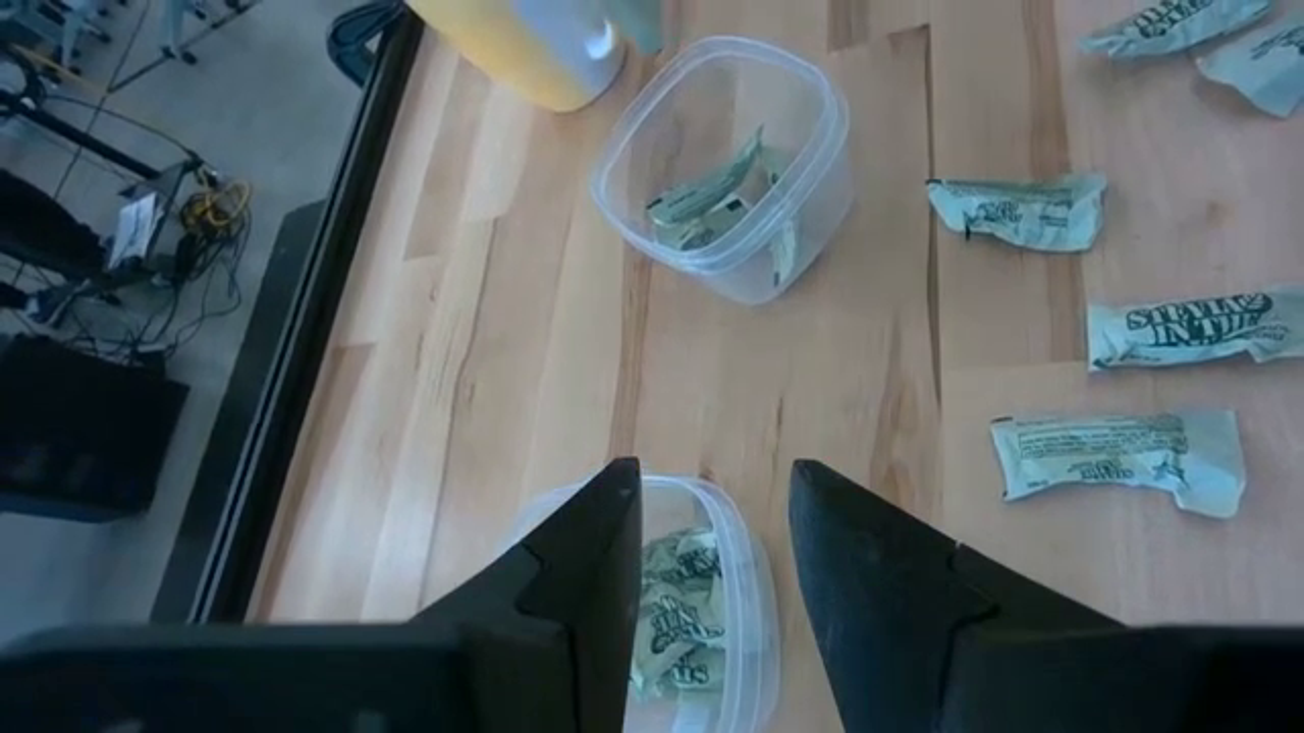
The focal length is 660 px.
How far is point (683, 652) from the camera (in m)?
0.21
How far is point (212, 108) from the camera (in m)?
3.17
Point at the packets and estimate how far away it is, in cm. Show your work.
Location: (1194, 324)
Opposite edges: (1193, 300), (1198, 361)
Size in pixels = √((1198 − 1193)² + (361 − 300)²) = 61 px
Physical size ≈ 1.7 cm
Distance = focal length × physical size / size in pixels = 660 × 1.7 / 61 = 18.4 cm
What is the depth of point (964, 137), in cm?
24.5
